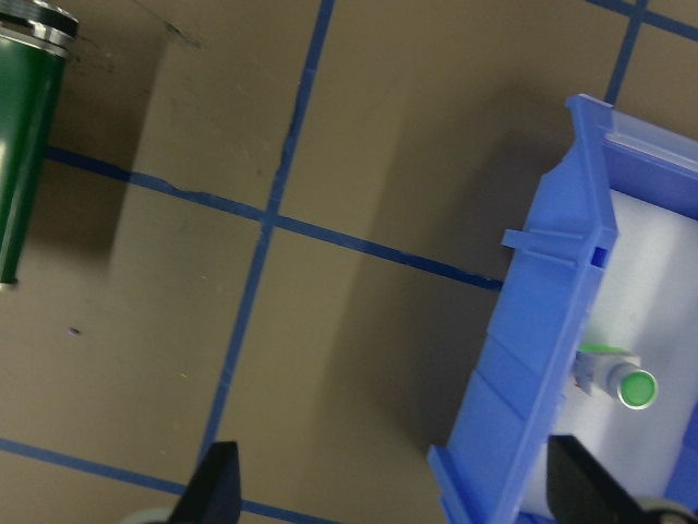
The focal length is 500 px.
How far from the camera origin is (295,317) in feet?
1.356

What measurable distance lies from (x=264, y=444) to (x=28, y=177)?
268 mm

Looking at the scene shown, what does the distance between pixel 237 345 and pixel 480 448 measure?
0.667 feet

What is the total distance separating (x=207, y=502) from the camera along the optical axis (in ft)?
0.375

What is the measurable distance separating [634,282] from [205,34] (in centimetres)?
39.7

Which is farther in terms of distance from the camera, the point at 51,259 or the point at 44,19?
the point at 51,259

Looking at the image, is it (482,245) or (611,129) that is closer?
(611,129)

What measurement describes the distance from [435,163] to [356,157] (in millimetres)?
64

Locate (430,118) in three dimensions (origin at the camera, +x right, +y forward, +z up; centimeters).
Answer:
(6.1, 40.0, 11.3)

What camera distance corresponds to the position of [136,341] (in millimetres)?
408

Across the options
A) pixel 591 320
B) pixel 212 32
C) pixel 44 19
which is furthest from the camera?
pixel 591 320

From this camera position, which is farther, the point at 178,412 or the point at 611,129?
the point at 178,412

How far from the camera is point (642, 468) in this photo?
0.441m

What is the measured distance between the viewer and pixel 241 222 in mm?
402

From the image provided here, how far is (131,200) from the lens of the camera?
39.4 centimetres

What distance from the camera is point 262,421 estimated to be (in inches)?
16.62

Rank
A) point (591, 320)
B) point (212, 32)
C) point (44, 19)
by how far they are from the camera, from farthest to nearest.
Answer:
point (591, 320) > point (212, 32) > point (44, 19)

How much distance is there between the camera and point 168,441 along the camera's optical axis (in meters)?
0.419

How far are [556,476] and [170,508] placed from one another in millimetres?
386

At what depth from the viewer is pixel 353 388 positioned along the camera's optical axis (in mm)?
423

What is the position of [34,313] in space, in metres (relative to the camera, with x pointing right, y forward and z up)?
(-0.254, 0.401, -0.042)

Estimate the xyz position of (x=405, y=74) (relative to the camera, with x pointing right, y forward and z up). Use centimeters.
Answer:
(4.0, 39.5, 14.6)

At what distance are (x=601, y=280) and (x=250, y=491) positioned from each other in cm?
32.8
